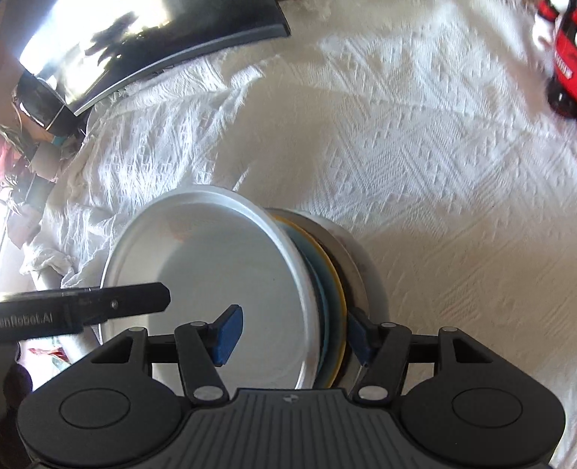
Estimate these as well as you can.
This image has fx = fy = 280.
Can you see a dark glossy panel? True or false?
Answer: true
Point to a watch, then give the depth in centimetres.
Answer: not in view
